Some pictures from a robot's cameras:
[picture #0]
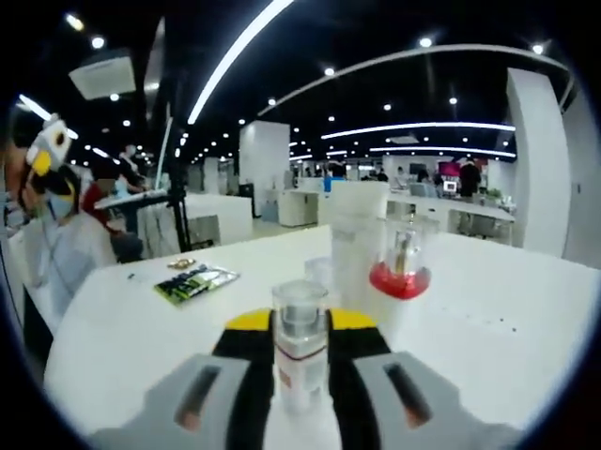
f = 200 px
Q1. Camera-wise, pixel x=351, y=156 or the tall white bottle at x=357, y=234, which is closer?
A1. The tall white bottle at x=357, y=234

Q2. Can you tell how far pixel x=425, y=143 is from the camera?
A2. 15.5 feet

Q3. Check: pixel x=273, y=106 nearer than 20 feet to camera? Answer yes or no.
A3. Yes

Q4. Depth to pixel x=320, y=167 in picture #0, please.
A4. 16.4 feet

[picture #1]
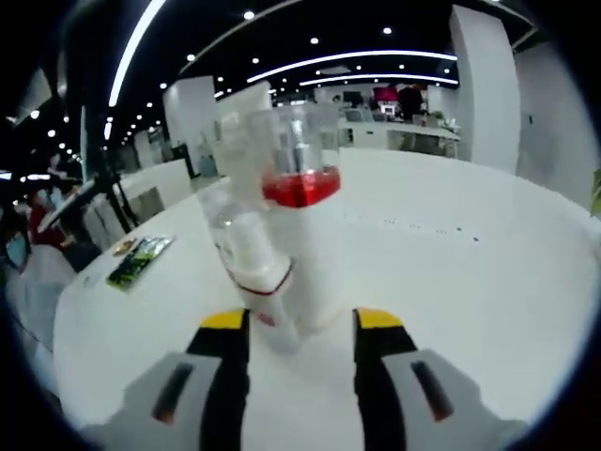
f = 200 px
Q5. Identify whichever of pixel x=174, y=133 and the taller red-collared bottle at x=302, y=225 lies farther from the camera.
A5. Pixel x=174, y=133

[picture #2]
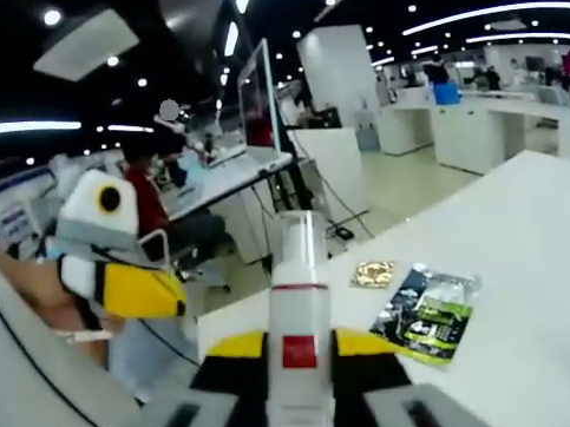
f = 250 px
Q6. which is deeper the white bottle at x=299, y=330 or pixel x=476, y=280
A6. Pixel x=476, y=280

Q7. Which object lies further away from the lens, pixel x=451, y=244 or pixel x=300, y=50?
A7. Pixel x=300, y=50

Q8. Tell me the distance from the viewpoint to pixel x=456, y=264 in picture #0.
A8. 1.2 feet

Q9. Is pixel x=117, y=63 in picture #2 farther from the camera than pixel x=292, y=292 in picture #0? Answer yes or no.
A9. Yes

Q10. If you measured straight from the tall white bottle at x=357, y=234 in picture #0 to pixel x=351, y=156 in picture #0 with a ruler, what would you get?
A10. 19.2 feet

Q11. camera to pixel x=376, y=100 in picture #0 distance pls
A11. 10.8 feet

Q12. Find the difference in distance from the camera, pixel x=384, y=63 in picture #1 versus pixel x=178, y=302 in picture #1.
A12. 11.7 feet

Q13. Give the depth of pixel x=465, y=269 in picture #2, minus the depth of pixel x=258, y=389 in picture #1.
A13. 0.6 feet

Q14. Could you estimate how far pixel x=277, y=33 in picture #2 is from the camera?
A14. 12.2 feet

